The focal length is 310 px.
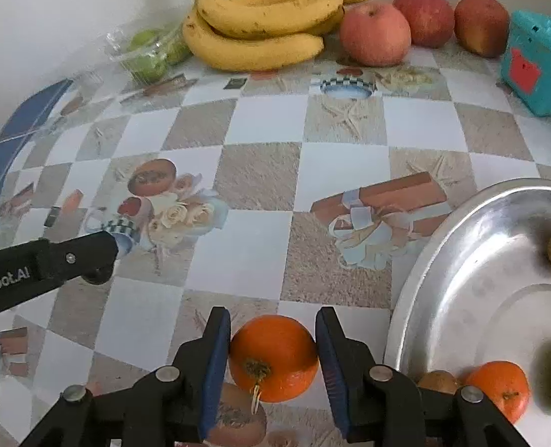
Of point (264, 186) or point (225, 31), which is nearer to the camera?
point (264, 186)

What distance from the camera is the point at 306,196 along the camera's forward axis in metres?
0.212

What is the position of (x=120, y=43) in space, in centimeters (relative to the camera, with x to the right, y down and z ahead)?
(-24.5, -29.1, 39.1)

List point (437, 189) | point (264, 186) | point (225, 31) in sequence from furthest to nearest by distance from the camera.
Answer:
point (225, 31), point (264, 186), point (437, 189)

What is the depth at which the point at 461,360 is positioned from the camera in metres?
0.140

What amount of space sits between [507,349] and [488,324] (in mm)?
21

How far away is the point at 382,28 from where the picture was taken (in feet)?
0.758

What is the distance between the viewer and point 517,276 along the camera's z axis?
0.499ft

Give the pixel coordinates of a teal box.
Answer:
[547,63]

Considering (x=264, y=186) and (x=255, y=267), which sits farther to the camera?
(x=264, y=186)

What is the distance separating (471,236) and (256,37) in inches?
10.62

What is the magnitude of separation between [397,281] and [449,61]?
0.842ft

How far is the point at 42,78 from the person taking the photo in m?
0.480

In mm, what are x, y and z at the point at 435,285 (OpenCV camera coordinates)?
(86, 33, 148)

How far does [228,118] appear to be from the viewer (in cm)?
26.9

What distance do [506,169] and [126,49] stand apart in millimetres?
513

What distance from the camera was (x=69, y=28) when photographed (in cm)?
38.9

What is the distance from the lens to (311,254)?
0.192m

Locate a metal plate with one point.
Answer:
[488, 253]
